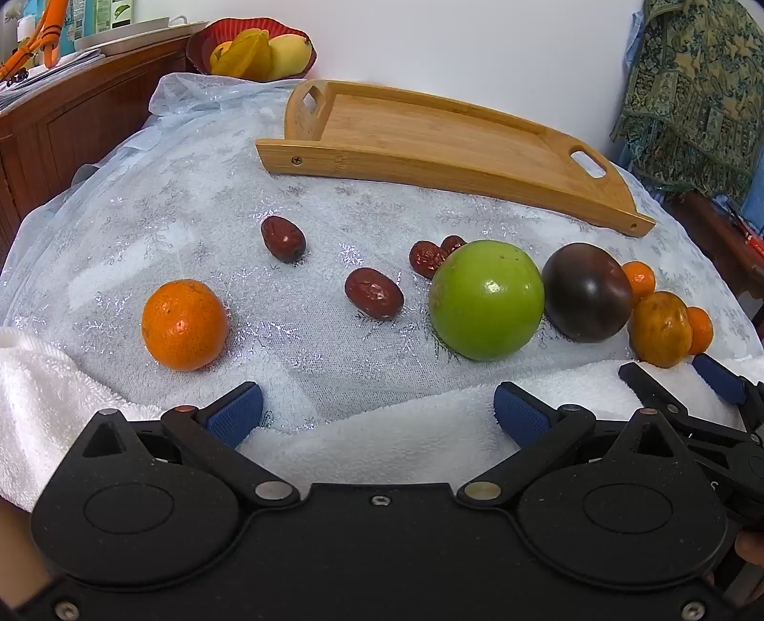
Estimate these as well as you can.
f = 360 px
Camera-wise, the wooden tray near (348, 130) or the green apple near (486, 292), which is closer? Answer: The green apple
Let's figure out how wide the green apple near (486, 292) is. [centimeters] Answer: Roughly 5.5 cm
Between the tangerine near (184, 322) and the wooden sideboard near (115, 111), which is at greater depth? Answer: The wooden sideboard
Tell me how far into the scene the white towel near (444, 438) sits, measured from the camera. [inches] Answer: Roughly 5.2 in
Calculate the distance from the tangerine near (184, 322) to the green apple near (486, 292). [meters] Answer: Roughly 0.130 m
